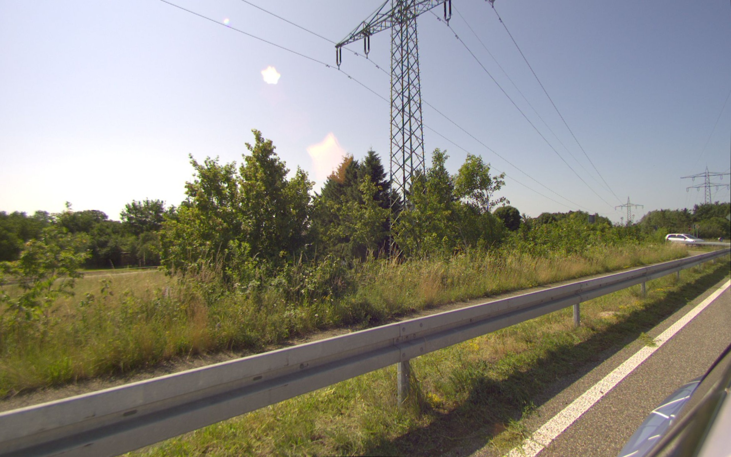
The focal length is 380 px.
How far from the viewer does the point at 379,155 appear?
44.3m

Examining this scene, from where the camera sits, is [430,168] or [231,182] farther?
[430,168]

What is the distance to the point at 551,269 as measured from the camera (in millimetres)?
13096

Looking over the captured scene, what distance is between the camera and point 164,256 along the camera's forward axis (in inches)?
353

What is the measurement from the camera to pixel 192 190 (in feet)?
29.4

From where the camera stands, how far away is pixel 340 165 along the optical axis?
5878 cm

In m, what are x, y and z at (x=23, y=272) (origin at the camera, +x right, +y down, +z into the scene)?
(-8.89, 1.22, 9.98)

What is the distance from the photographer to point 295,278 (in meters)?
7.22

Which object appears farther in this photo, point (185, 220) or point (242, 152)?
point (242, 152)

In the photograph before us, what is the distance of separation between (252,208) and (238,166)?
1405 mm

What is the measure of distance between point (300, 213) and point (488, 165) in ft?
54.4

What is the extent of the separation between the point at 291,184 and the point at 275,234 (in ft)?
4.80

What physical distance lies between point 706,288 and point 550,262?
189 inches

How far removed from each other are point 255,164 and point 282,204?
3.90ft

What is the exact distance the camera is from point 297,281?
7418mm

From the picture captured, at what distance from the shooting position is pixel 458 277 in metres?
10.5

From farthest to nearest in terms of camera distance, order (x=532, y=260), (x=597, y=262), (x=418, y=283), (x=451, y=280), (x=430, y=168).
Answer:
(x=430, y=168), (x=597, y=262), (x=532, y=260), (x=451, y=280), (x=418, y=283)

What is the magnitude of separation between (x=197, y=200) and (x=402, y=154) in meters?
23.8

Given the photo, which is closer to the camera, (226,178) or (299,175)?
(226,178)

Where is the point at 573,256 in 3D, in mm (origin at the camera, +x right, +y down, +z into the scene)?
(9422, 1359, 16740)

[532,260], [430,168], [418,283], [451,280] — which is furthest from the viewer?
[430,168]

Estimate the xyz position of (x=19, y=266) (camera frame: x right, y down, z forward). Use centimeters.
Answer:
(-892, 105, 990)

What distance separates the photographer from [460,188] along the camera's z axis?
80.8 ft
